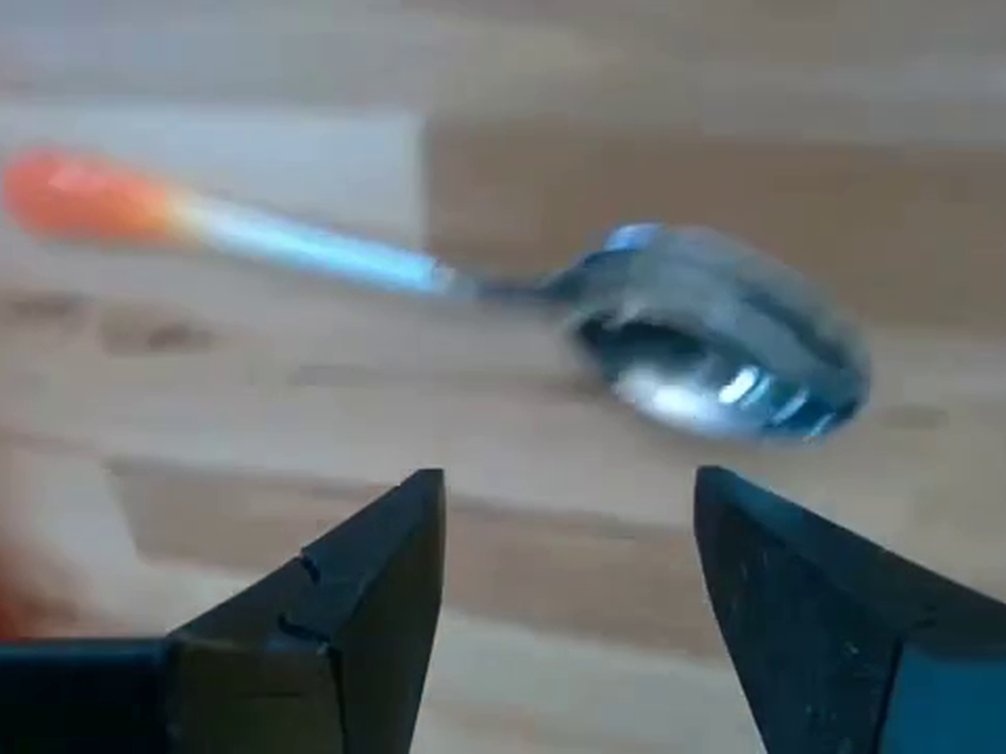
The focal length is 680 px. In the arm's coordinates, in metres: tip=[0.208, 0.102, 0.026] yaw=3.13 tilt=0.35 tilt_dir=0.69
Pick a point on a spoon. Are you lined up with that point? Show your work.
Spoon: at (671, 344)
Where the gripper would land: (614, 374)
Error right in the image ~ 0.011 m
Error up in the image ~ 0.015 m
Image right, in the arm's axes = (cos(yaw), sin(yaw)) = (cos(3.13), sin(3.13)) = (-1.000, 0.012)
Image up, in the arm's axes = (-sin(yaw), cos(yaw)) = (-0.012, -1.000)
Move = error right * image right + error up * image up = 0.011 * (-1.000, 0.012) + 0.015 * (-0.012, -1.000) = (-0.011, -0.015) m
New position = tip + move = (0.208, 0.102) + (-0.011, -0.015) = (0.197, 0.087) m
Length of the move = sqrt((-0.011)**2 + (-0.015)**2) = 0.019 m
Lined up (within 0.02 m)? 0.019 < 0.02, so yes
